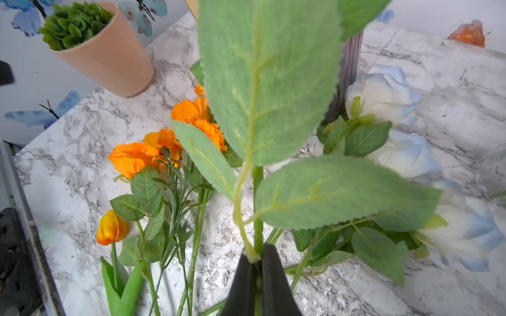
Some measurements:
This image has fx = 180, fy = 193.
From this photo, how wide is the leaf seen at column 383, row 255?
approximately 1.2 inches
How far away from the viewer does the flower stem seen at column 113, row 245 sit?
approximately 10.1 inches
Report the depth value at the leaf seen at column 383, row 255.
approximately 6.4 inches
Straight-line distance, the flower stem seen at column 113, row 245 to the leaf seen at column 383, row 255?
approximately 13.3 inches
